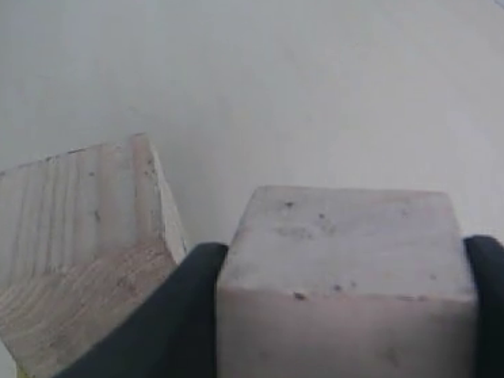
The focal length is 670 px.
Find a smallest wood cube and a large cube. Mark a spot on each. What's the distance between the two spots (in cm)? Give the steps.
Smallest wood cube: at (81, 228), depth: about 18.3 cm
Large cube: at (348, 300), depth: about 9.5 cm
Gap across the image: about 7.2 cm
Depth gap = 18.3 - 9.5 = 8.8 cm
Distance = sqrt(gap across the image^2 + depth gap^2) = sqrt(7.2^2 + 8.8^2) = 11.4 cm
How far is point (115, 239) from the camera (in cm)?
17.9
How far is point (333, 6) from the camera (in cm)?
67.8
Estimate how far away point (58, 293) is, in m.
0.176
